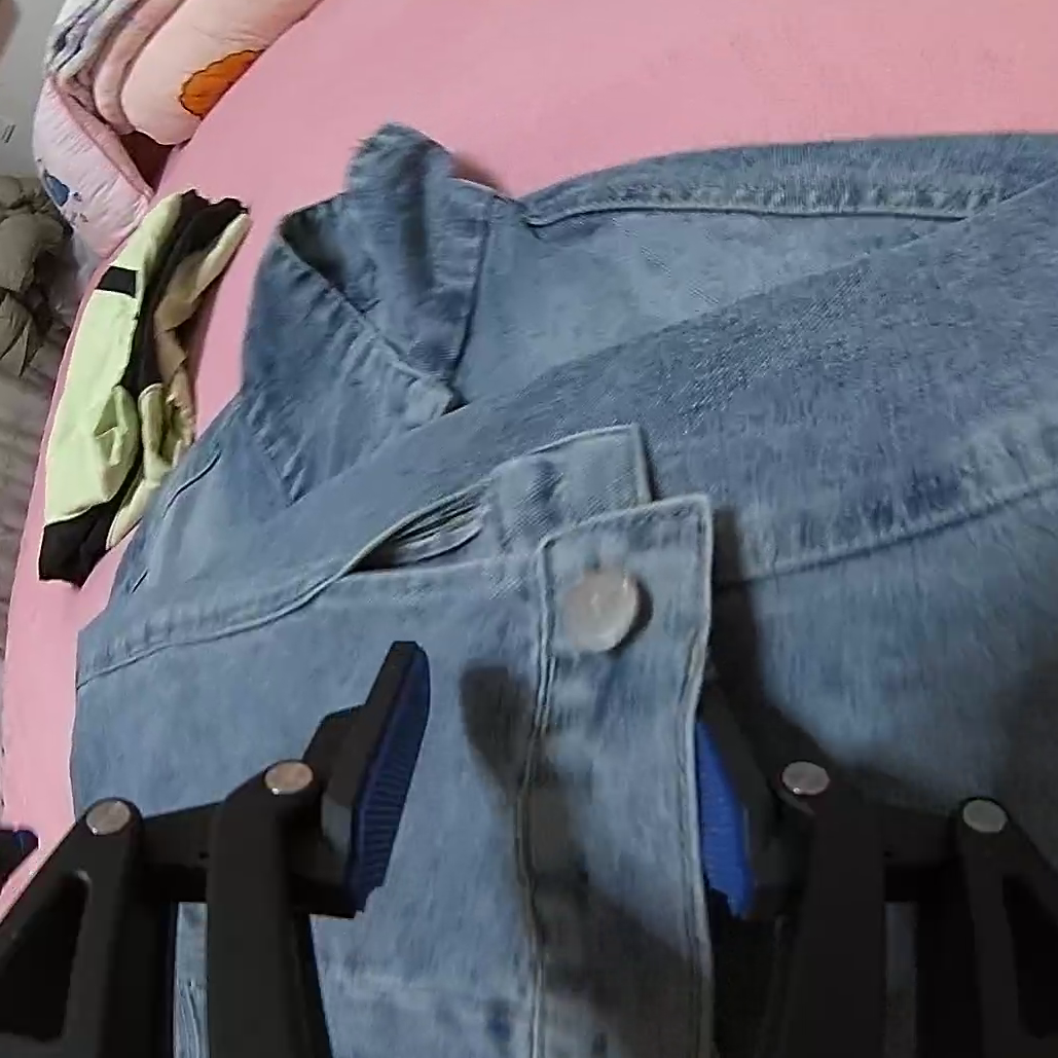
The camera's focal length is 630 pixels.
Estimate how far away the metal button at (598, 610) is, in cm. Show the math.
Real size ≈ 1.7 cm
Endpoints: (598, 653), (600, 567)
Size in the image = sqrt((600 - 598)^2 + (653 - 567)^2) = 86 px
Depth = focal length * real size / size in the image = 630 * 1.7 / 86 = 12.5 cm
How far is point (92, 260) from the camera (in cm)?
136.0
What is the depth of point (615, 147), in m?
0.199
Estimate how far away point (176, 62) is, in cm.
77.8
